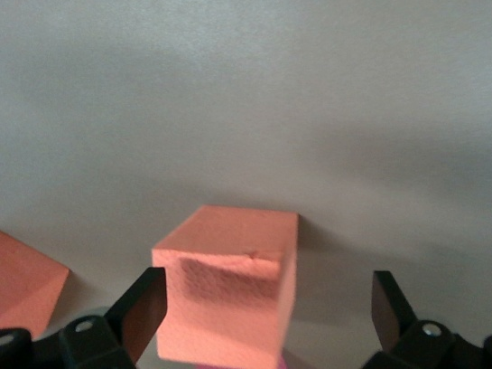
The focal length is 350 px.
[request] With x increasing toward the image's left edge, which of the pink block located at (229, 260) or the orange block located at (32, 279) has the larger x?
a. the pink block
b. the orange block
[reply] b
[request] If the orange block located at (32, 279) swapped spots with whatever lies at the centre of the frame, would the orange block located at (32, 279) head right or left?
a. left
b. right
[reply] b
